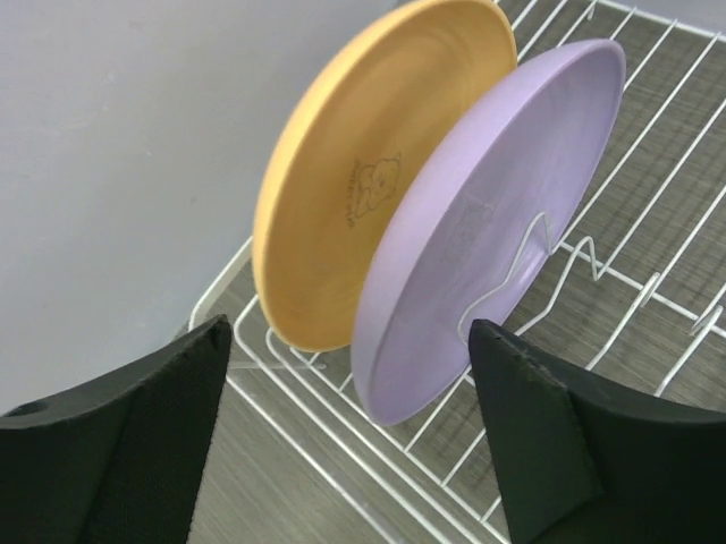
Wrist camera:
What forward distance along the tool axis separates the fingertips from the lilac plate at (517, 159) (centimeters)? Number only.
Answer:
8.8
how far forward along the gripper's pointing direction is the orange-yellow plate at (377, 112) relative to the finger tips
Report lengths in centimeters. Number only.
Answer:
11.6
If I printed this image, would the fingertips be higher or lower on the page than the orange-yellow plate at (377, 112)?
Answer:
Lower.
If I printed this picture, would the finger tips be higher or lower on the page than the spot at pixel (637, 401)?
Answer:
Higher.
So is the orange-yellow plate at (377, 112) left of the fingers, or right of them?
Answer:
right
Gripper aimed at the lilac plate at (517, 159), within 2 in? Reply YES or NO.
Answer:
NO.
